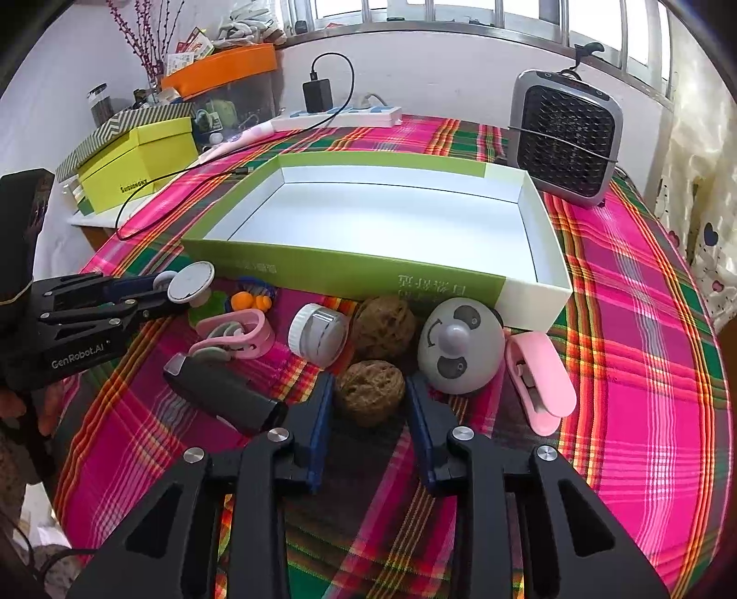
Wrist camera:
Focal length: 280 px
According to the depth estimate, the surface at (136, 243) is 25.1 cm from the camera.
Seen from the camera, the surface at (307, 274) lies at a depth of 15.6 cm.
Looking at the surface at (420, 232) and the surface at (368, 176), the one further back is the surface at (368, 176).
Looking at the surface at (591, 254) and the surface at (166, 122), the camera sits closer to the surface at (591, 254).
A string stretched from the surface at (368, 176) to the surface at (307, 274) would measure 14.2 cm.
